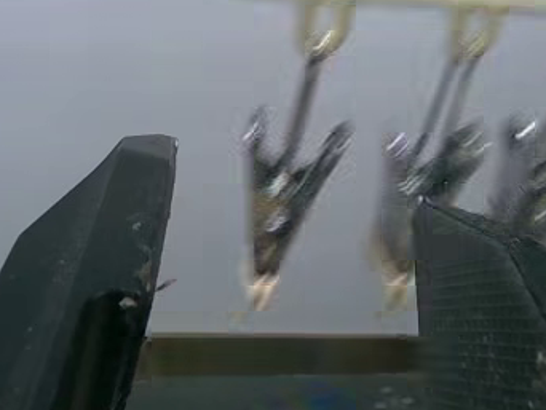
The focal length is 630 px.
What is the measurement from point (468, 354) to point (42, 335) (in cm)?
5.5

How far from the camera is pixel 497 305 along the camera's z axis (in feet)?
0.27

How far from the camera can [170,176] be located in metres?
0.09

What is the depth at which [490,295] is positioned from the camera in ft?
0.28

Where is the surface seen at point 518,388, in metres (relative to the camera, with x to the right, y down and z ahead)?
(0.029, 0.021, 0.076)

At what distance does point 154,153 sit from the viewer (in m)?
0.09

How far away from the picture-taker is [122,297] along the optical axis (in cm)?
6.7

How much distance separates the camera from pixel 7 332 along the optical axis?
0.211 ft

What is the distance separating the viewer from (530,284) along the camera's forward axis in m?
0.08

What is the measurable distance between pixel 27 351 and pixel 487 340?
56mm

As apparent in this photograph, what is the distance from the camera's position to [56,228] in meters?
0.07

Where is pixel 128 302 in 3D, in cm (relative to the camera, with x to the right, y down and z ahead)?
(-1.6, 1.0, 6.7)
